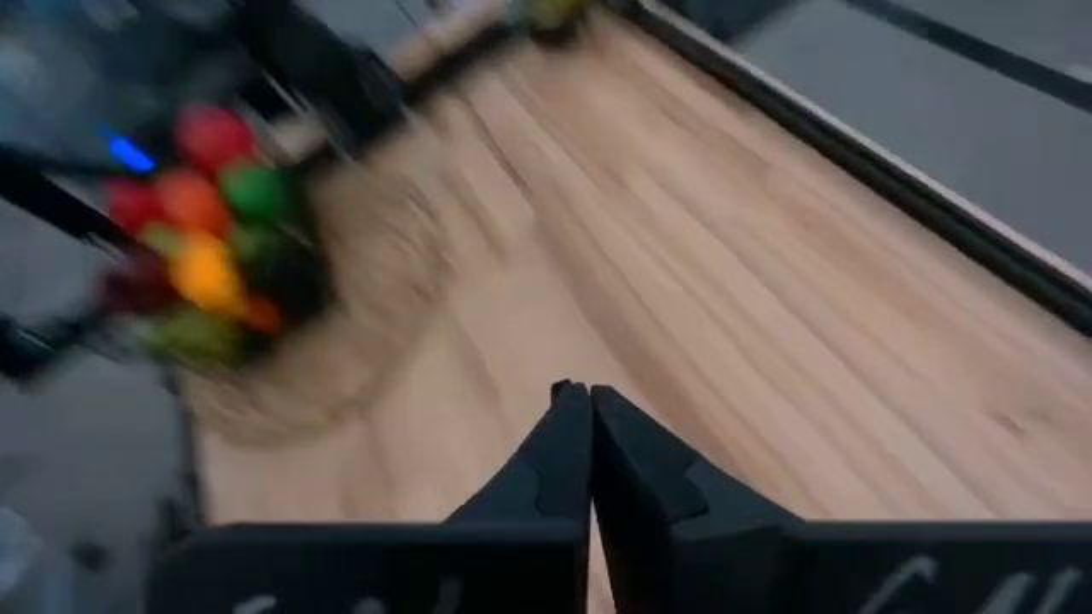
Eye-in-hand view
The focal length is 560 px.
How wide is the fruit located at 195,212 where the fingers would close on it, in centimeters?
5.7

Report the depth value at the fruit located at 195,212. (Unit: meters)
0.577

